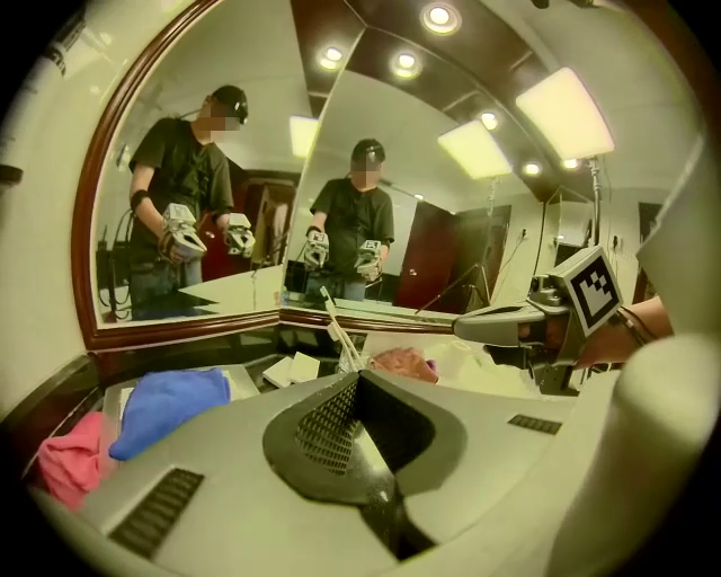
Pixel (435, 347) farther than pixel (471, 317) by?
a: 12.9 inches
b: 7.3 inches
a
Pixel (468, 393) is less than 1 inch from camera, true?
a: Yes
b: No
b
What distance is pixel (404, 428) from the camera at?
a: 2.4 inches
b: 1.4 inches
a
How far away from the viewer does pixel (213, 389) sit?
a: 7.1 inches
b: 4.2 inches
a
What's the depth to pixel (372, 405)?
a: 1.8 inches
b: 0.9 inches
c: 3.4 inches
c
